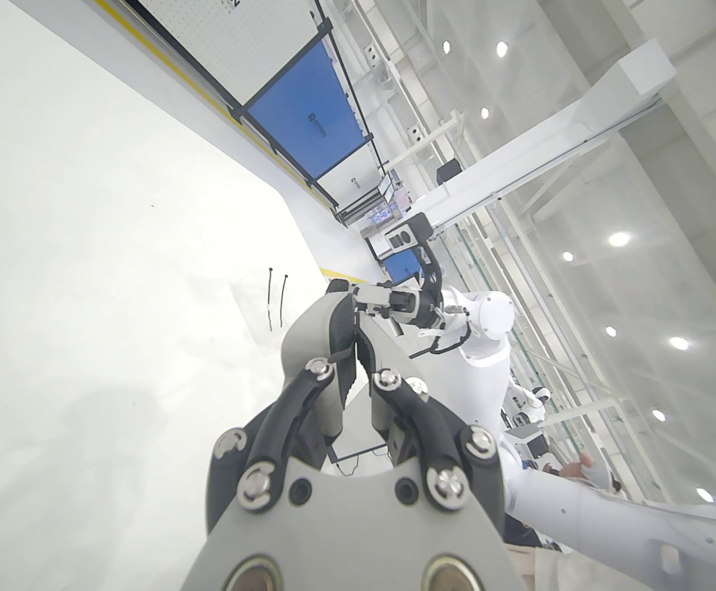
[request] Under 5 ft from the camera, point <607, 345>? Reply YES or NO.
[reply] NO
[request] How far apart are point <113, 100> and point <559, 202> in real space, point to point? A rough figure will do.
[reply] 14 ft
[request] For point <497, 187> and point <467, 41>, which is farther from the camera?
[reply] point <467, 41>
